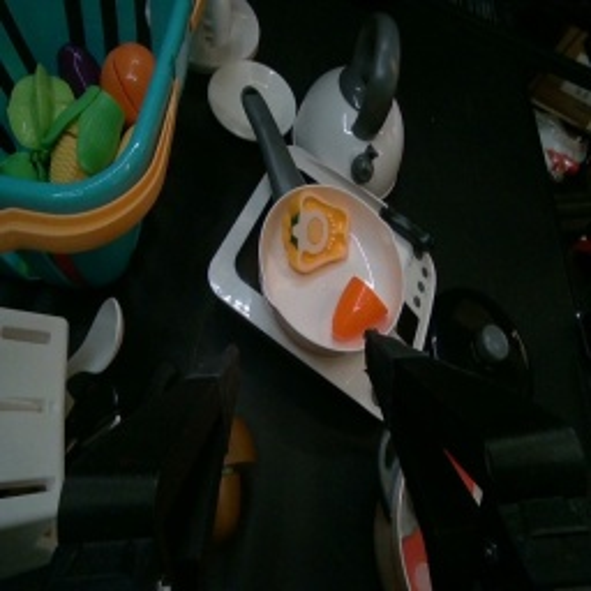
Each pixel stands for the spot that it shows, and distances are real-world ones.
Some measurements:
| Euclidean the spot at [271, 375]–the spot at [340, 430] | 62 millimeters |
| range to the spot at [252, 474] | 253 millimeters |
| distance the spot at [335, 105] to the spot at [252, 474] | 242 millimeters |
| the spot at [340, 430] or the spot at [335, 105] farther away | the spot at [335, 105] |
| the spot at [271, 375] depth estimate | 283 millimeters |
